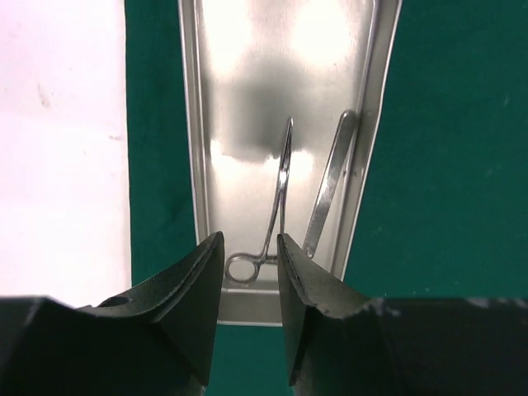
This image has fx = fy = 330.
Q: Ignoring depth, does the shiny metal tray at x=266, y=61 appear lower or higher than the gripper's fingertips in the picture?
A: Higher
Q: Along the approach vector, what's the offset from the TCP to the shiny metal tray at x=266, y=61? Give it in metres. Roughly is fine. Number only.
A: 0.08
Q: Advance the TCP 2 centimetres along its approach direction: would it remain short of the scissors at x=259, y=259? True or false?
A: True
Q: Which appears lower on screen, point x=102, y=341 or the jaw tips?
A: Point x=102, y=341
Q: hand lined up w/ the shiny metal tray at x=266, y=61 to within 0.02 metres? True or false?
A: False
